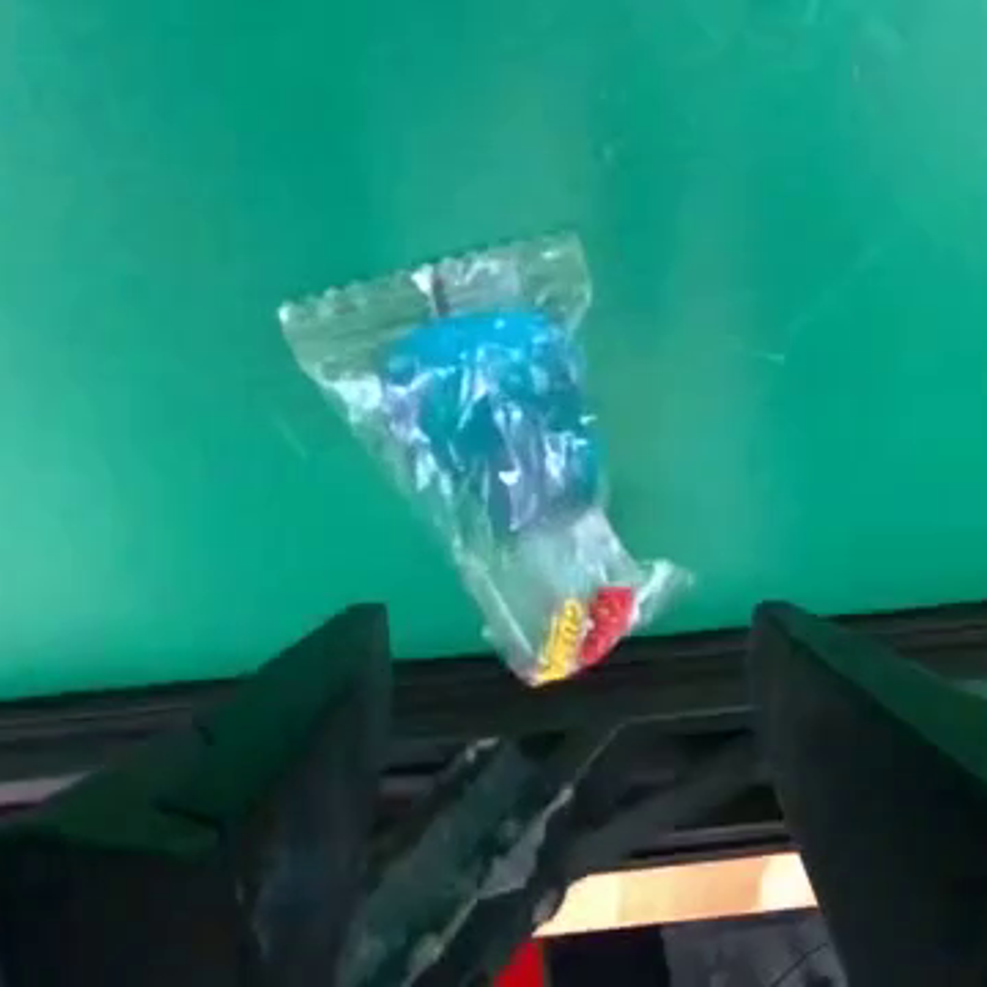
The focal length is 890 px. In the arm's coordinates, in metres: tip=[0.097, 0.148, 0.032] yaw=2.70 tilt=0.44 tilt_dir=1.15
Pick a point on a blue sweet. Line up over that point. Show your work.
Blue sweet: pixel (486, 442)
Going straight down, the gripper lands at: (569, 461)
Offset right in the image ≈ -0.012 m
Offset up in the image ≈ 0.006 m
Image right, in the arm's axes = (cos(yaw), sin(yaw)) = (cos(2.70), sin(2.70)) = (-0.904, 0.427)
Image up, in the arm's axes = (-sin(yaw), cos(yaw)) = (-0.427, -0.904)
Move = offset right × image right + offset up × image up = -0.012 × (-0.904, 0.427) + 0.006 × (-0.427, -0.904) = (0.008, -0.011) m
Goal = tip + move = (0.097, 0.148) + (0.008, -0.011) = (0.105, 0.137) m
Distance to move = √(0.008² + (-0.011)²) = 0.014 m
Lined up to begin with (within 0.02 m)? 0.014 < 0.02, so yes
